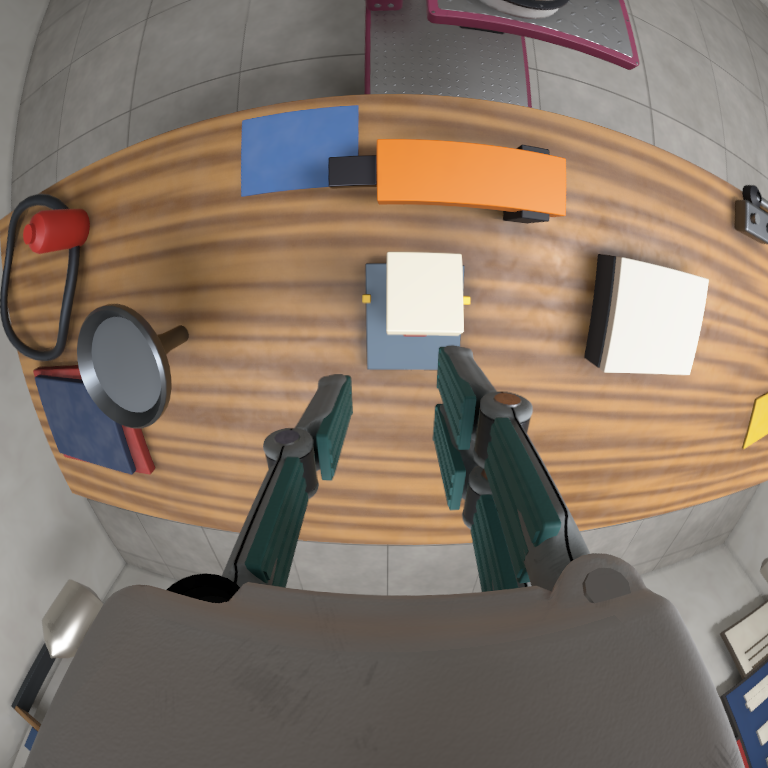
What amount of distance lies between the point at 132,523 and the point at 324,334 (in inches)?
100.56

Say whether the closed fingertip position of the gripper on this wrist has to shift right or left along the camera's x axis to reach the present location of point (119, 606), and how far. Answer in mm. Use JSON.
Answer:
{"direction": "left", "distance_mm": 38}

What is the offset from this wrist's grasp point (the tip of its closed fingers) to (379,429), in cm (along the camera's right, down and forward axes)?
(-1.1, 6.7, 45.5)

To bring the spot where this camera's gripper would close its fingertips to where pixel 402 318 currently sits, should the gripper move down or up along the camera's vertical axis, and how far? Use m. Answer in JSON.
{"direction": "up", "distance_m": 0.073}

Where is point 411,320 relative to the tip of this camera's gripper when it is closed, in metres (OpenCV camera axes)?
(0.022, -0.071, 0.186)

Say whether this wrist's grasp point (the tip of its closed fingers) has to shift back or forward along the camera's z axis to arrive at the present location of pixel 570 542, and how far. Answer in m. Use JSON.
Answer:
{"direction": "back", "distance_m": 0.081}

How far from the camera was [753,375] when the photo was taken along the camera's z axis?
51.2 cm

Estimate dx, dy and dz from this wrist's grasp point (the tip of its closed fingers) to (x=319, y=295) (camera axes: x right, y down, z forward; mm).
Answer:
(-101, -145, 366)

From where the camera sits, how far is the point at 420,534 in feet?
2.265

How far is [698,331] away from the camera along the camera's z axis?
1.370 ft

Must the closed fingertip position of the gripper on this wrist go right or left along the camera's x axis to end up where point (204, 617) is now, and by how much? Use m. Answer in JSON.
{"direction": "left", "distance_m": 0.025}

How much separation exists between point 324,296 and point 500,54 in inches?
41.72

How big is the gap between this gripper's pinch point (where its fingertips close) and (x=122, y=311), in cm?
39.5

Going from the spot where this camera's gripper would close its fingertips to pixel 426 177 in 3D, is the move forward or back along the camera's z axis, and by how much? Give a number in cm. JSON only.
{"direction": "forward", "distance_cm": 21.9}

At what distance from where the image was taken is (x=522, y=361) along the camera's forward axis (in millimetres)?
528

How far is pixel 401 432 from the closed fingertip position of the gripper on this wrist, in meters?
0.463

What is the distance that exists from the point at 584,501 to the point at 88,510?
3.181 m

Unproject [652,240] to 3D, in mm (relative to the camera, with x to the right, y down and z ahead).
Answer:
(467, -250, 428)

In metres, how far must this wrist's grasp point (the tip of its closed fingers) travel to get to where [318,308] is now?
0.408

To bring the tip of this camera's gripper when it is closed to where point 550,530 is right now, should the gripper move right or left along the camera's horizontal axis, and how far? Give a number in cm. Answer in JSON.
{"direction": "right", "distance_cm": 2.4}
